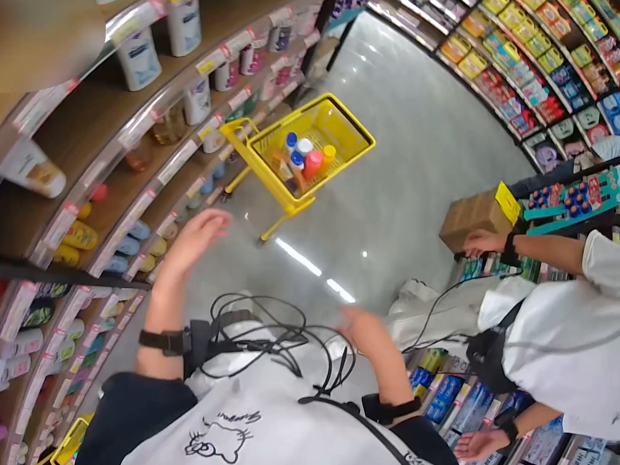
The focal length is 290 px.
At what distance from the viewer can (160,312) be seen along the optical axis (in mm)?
328

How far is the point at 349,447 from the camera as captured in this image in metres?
0.20

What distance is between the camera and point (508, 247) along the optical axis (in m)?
0.66

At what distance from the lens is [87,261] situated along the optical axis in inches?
22.80

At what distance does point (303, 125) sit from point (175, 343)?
967mm

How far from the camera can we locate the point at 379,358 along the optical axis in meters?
0.42

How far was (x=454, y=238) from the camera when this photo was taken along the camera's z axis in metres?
1.53

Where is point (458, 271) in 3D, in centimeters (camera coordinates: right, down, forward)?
(98.6, 23.0, 169.6)

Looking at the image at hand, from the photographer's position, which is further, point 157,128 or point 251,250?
point 251,250

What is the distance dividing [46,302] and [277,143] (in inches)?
36.50

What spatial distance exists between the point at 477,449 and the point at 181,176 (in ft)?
4.19

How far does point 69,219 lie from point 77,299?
325 millimetres

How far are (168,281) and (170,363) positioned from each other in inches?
4.35

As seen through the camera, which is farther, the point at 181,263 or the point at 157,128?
the point at 157,128

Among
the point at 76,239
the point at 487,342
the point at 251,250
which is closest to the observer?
the point at 76,239

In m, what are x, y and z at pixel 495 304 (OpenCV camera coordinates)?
(0.459, 0.159, 0.575)

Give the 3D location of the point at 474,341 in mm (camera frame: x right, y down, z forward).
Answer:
(446, 270, 631)

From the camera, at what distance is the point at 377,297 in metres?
1.56

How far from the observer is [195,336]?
391 mm

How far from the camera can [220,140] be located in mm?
966

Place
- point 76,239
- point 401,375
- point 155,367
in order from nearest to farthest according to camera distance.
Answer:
1. point 155,367
2. point 401,375
3. point 76,239

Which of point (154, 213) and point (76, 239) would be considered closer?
point (76, 239)

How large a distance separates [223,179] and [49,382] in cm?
121.3
